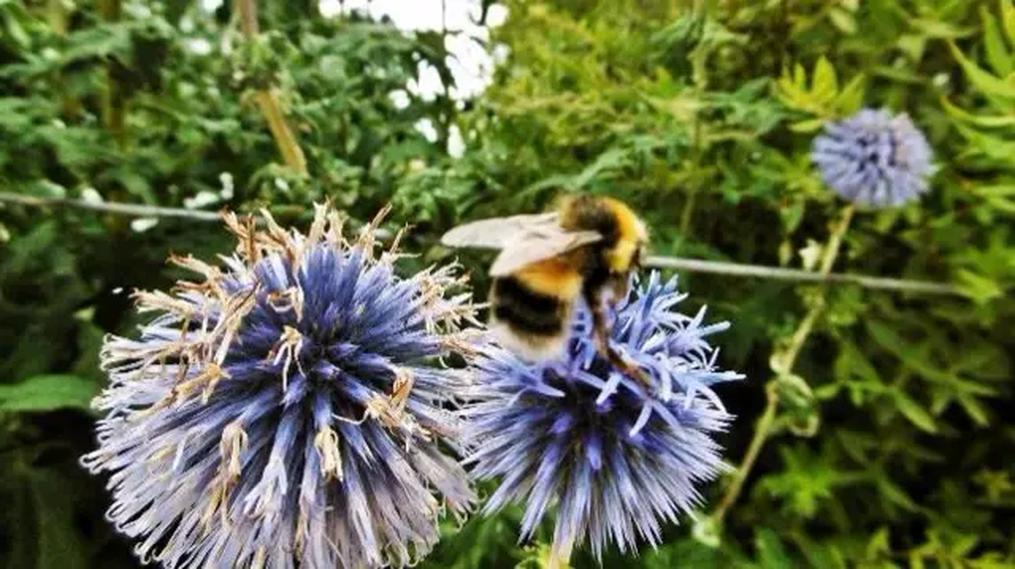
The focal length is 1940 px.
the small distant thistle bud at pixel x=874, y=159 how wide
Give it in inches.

Maybe 1.4 in.

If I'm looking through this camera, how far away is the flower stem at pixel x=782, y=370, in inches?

Approximately 20.7 in.

